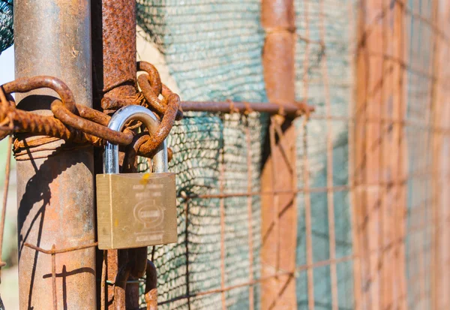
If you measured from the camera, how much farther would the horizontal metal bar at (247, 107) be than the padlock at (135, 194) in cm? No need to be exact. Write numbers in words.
Twenty-two centimetres.
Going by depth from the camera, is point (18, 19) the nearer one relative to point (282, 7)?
Yes.
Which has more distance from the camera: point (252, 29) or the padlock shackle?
Point (252, 29).
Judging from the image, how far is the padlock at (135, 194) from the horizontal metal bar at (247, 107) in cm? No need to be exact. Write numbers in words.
Twenty-four centimetres.
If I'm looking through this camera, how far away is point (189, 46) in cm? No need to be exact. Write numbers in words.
Sixty-seven centimetres.
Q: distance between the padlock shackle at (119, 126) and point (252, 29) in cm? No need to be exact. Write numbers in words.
Thirty-two centimetres.
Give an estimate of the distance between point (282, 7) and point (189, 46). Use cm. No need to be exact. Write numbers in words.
Twelve centimetres.
